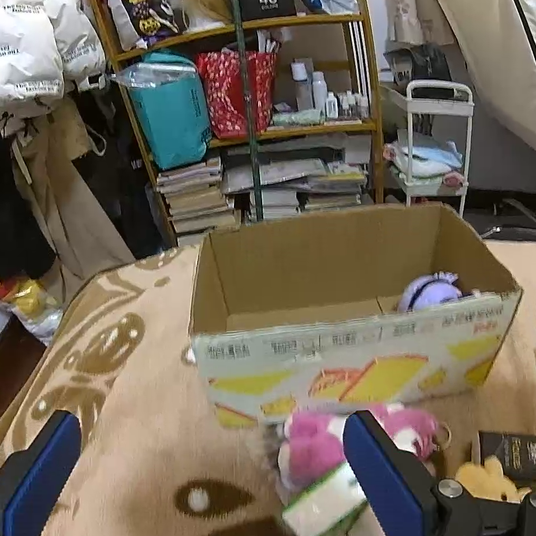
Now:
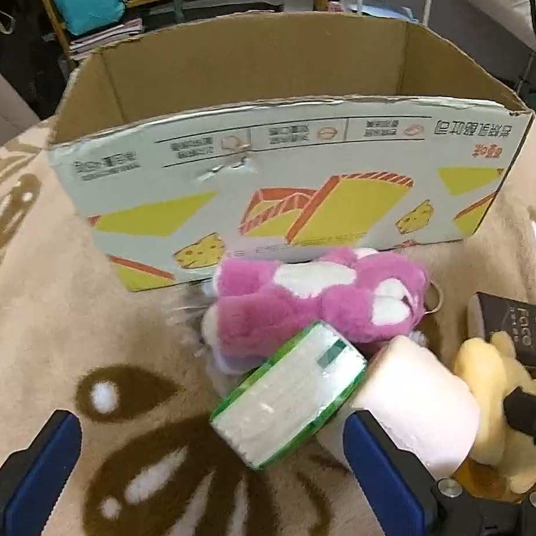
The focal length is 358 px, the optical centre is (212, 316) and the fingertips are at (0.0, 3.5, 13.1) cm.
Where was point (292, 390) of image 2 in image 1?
[332, 500]
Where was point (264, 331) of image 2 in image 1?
[319, 463]
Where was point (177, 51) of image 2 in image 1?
[265, 243]
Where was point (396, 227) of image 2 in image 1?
[418, 387]
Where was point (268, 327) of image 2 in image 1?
[321, 460]
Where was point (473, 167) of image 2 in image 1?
[475, 340]
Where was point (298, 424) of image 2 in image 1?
[336, 518]
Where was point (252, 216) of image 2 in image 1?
[316, 385]
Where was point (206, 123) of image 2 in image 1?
[294, 334]
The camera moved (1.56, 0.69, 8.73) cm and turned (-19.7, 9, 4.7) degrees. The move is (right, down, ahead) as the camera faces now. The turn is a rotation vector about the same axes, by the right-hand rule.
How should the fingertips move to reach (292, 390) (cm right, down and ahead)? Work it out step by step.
In image 1: (332, 500)
Lens distortion: too large to triangulate
Depth by eye ≈ 11.5 cm
Right of the camera ≈ 2.7 cm
Down from the camera ≈ 2.5 cm
From the fingertips = (right, down, depth) − fingertips = (2.7, 2.5, 11.5) − (0.0, 3.5, 13.1) = (2.7, -1.0, -1.6) cm
Between the fingers? maybe
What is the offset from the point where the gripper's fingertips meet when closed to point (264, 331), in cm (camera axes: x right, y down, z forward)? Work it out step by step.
In image 1: (319, 463)
Lens distortion: too large to triangulate
Depth by eye ≈ 15.4 cm
Right of the camera = (x − centre x) × depth ÷ focal length = (264 − 212) × 15.4 ÷ 358 = 2.2 cm
Down from the camera = (y − centre y) × depth ÷ focal length = (331 − 316) × 15.4 ÷ 358 = 0.6 cm
From the fingertips = (right, down, depth) − fingertips = (2.2, 0.6, 15.4) − (0.0, 3.5, 13.1) = (2.2, -2.9, 2.3) cm
Between the fingers? no
